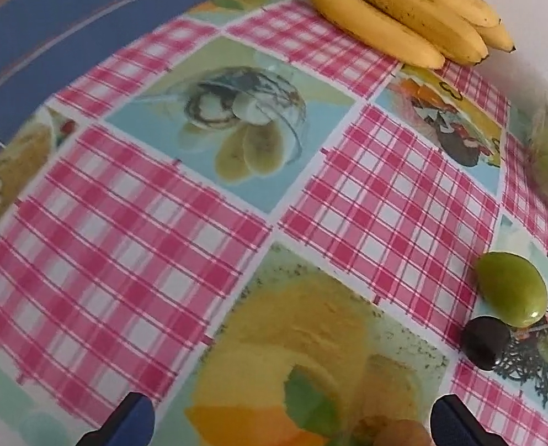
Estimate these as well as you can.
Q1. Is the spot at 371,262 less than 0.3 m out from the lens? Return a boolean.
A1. True

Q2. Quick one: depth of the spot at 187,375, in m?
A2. 0.127 m, roughly.

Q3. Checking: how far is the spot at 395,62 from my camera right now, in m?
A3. Maybe 0.270 m.

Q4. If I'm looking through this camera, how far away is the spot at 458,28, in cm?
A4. Roughly 22.3 cm.

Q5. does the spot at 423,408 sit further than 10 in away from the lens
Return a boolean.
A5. False

